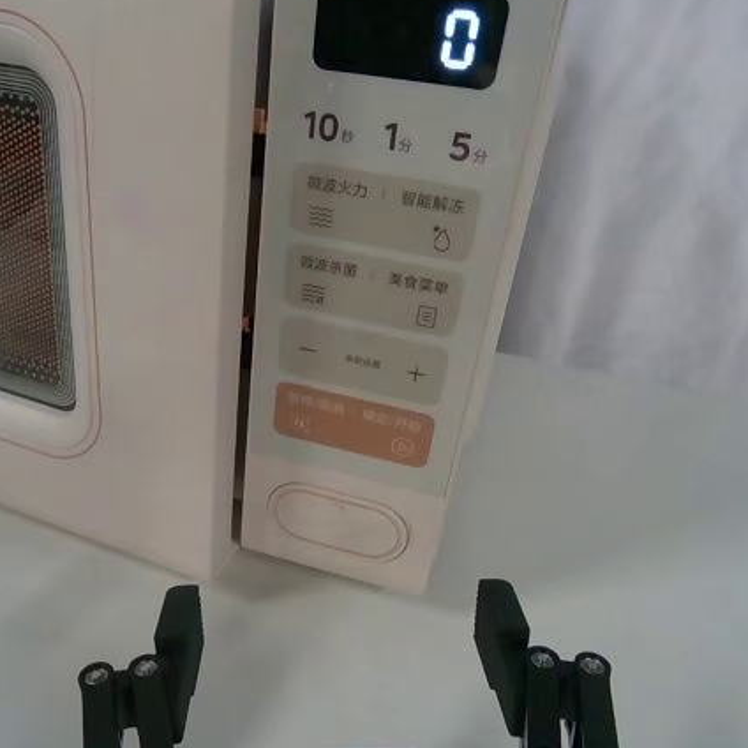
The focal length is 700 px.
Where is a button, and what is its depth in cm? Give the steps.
Position in the image: (339, 524)
Opposite edges: (269, 503), (407, 540)
Apparent size = √((407 - 269)² + (540 - 503)²) = 143 px
True size ≈ 5.6 cm
Depth = focal length × true size / apparent size = 700 × 5.6 / 143 = 27.4 cm
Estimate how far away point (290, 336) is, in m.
0.24
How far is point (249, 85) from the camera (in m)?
0.20
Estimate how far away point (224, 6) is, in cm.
18.4
